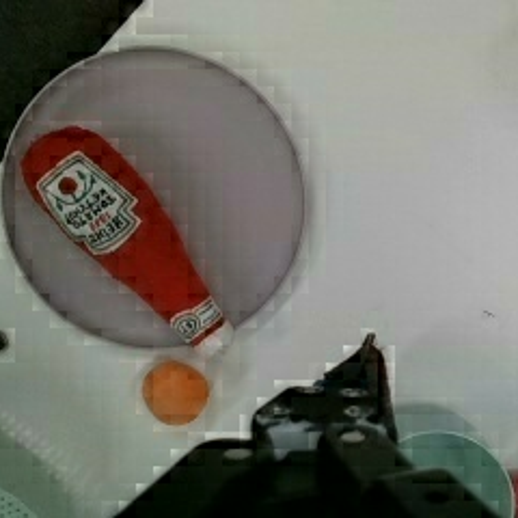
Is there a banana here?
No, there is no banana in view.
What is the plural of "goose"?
The plural of "goose" is "geese".
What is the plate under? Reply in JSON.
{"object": "plate", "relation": "under", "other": "ketchup bottle"}
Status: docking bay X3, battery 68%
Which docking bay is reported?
The reported docking bay is X3.
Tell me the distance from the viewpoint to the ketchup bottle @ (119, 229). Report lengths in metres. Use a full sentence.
From the viewpoint of this photo, the ketchup bottle @ (119, 229) is 0.503 meters away.
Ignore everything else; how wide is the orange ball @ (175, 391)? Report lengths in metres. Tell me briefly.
The width of the orange ball @ (175, 391) is 0.053 meters.
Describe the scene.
A red ketchup bottle lies across a round grey plate on a white surface, with a small orange round object just below it. A black gripper reaches in from the bottom edge. Parts of greenish items show in the lower corners.
